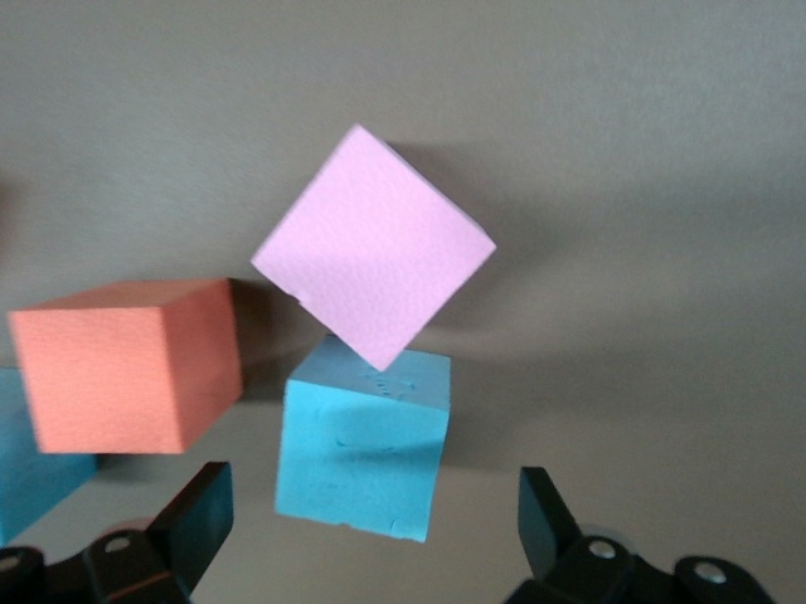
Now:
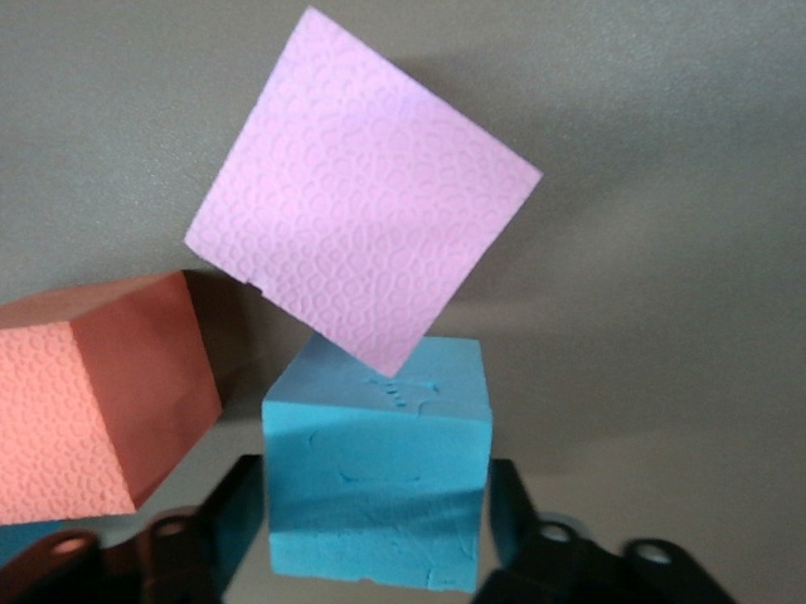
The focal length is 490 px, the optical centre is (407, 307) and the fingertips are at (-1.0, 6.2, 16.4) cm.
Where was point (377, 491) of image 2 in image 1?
[361, 455]
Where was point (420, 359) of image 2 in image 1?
[403, 365]
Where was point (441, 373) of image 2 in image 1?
[418, 376]
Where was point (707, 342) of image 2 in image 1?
[623, 378]
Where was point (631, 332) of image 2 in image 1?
[567, 363]
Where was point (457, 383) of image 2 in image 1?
[429, 384]
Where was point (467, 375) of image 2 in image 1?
[437, 379]
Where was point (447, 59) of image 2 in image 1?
[448, 148]
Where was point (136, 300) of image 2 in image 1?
[198, 297]
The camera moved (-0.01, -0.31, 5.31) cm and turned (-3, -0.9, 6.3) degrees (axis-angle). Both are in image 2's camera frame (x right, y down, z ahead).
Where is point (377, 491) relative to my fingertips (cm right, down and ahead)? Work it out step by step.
In image 1: (361, 455)
Lens distortion: small
With the camera's turn undone = (361, 455) rotated by (3, 0.9, -6.3) degrees = (384, 431)
Disparity in y = 431 - 491 = -60 px
Pixels from centre = 431 - 307 = 124 px
Depth = (focal length * move down - pixels from centre * move ahead) / disparity = (490 * (-0.31) - 124 * 5.31) / (-60) = (-151.9 - 658.44) / (-60) = -810.34 / (-60) = 13.5 cm
Right of the camera = (x - centre x) * depth / focal length = (377 - 407) * 13.5 / 490 = -0.8 cm
Down from the camera = (y - centre y) * depth / focal length = (491 - 307) * 13.5 / 490 = 5.1 cm
From the fingertips = (right, down, depth) - fingertips = (-0.8, 5.1, 13.5) - (-1.0, 6.2, 16.4) = (0.2, -1.1, -2.9) cm
Between the fingers? maybe
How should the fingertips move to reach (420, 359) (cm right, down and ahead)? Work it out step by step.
In image 1: (403, 365)
Lens distortion: small
With the camera's turn undone = (403, 365) rotated by (3, 0.9, -6.3) degrees = (416, 339)
Disparity in y = 339 - 359 = -20 px
Pixels from centre = 339 - 307 = 32 px
Depth = (focal length * move down - pixels from centre * move ahead) / disparity = (490 * (-0.31) - 32 * 5.31) / (-20) = (-151.9 - 169.92) / (-20) = -321.82 / (-20) = 16.1 cm
Right of the camera = (x - centre x) * depth / focal length = (420 - 407) * 16.1 / 490 = 0.4 cm
Down from the camera = (y - centre y) * depth / focal length = (359 - 307) * 16.1 / 490 = 1.7 cm
From the fingertips = (right, down, depth) - fingertips = (0.4, 1.7, 16.1) - (-1.0, 6.2, 16.4) = (1.4, -4.5, -0.3) cm
Between the fingers? no
